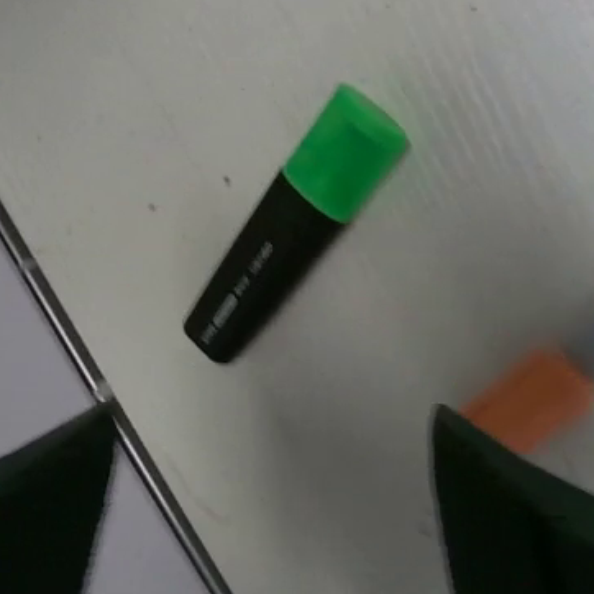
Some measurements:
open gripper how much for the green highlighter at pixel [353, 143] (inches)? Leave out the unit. 1.0
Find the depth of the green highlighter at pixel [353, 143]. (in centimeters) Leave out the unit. 18.8
